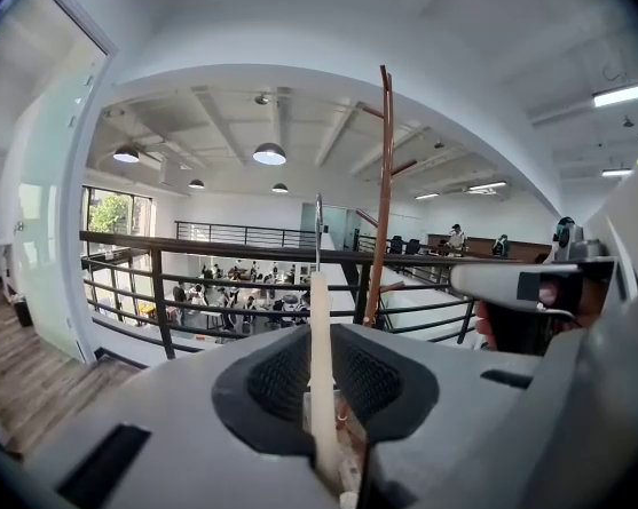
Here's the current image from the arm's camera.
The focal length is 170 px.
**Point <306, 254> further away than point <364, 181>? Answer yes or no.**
no

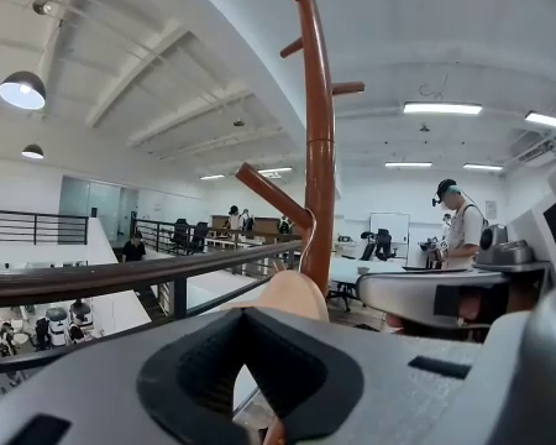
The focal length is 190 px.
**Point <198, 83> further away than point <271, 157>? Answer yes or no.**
no

